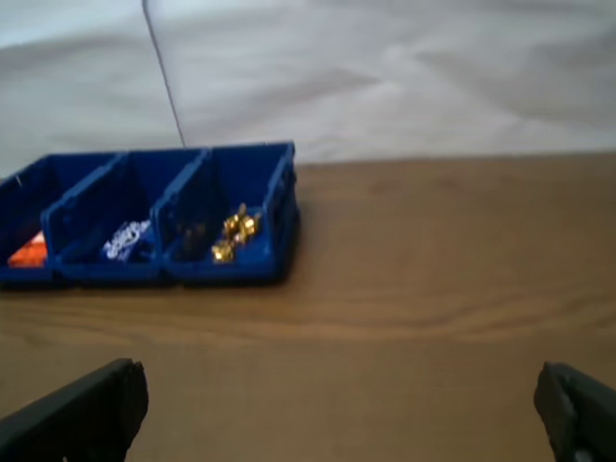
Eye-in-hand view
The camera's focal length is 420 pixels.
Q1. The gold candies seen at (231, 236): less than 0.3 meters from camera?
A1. No

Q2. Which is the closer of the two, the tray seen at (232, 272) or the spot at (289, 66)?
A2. tray seen at (232, 272)

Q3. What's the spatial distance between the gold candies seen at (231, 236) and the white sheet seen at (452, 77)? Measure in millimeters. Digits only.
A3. 329

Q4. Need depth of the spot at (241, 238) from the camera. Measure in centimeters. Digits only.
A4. 44.0

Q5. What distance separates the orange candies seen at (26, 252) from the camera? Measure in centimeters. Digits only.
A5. 42.9

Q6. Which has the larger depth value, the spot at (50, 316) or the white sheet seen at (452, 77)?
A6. white sheet seen at (452, 77)

